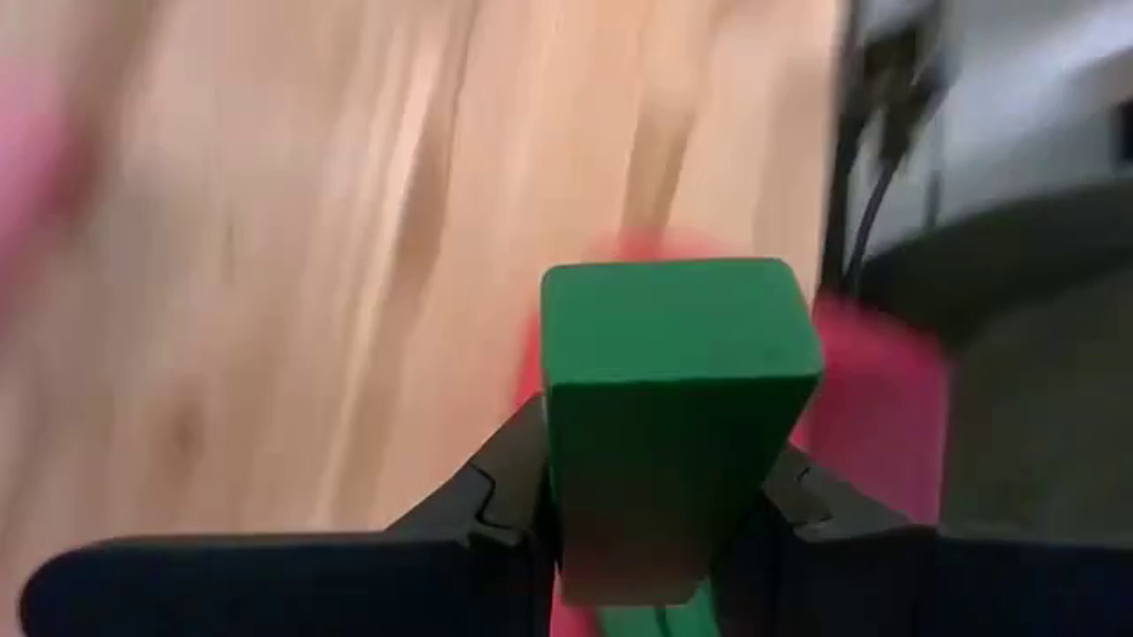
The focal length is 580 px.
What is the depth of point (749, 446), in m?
0.062
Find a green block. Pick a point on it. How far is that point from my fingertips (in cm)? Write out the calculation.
Where the fingertips would meet: at (623, 423), depth ≈ 11.0 cm
Green block: at (682, 356), depth ≈ 5.5 cm
Forward = object depth − fingertip depth = 5.5 − 11.0 = -5.5 cm
Right of the fingertips ≈ 0.1 cm
Down from the fingertips ≈ -1.6 cm
Total distance = √(forward² + right² + down²) = √((-5.5)² + 0.1² + (-1.6)²) = 5.7 cm
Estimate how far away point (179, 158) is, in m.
0.185
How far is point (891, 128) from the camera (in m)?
0.320
